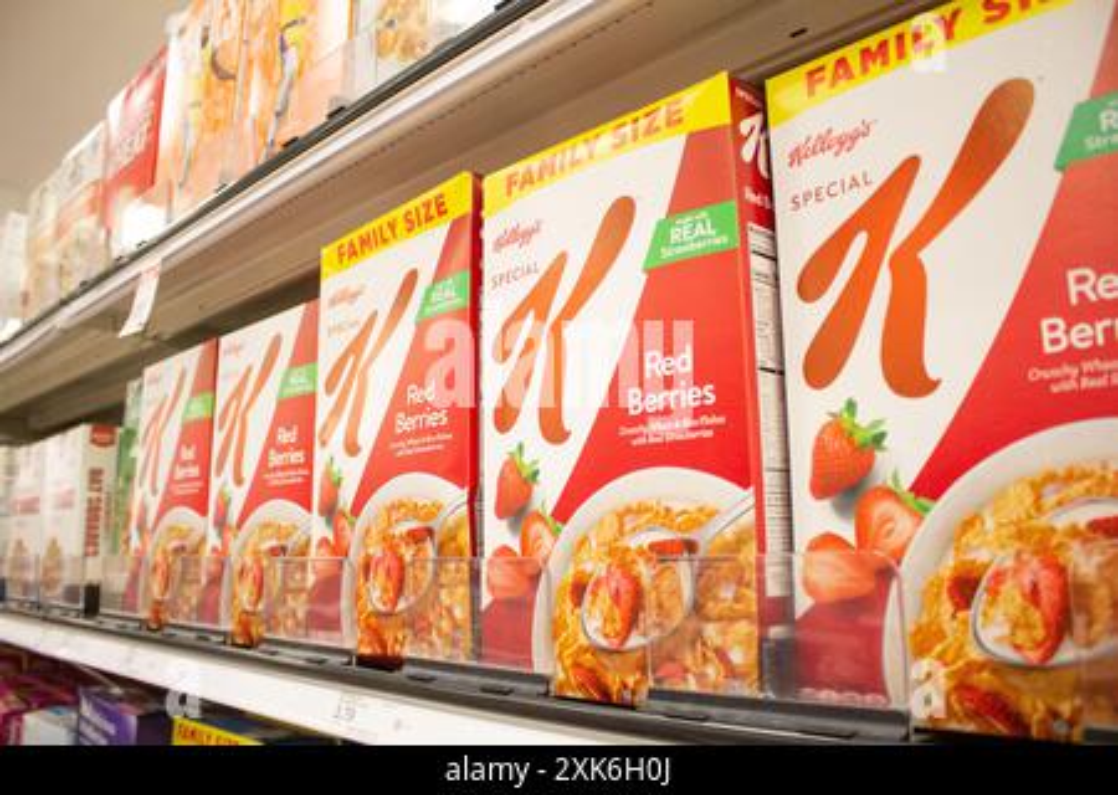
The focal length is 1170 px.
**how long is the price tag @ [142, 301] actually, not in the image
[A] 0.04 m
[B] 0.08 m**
[B] 0.08 m

